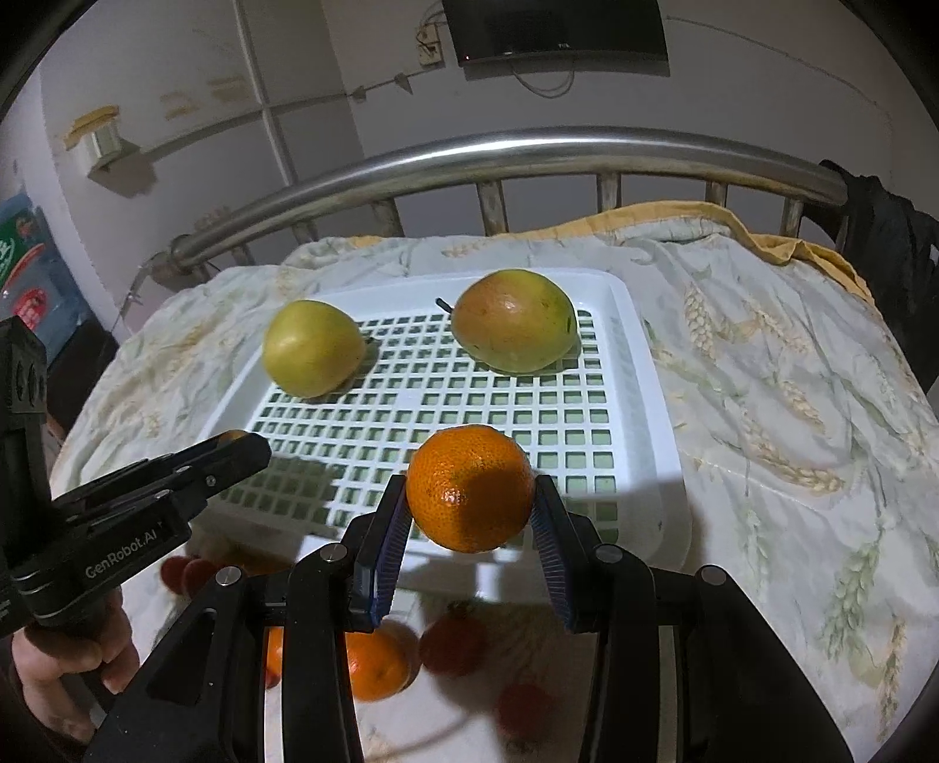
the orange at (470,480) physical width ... 4 cm
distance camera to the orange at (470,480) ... 10 cm
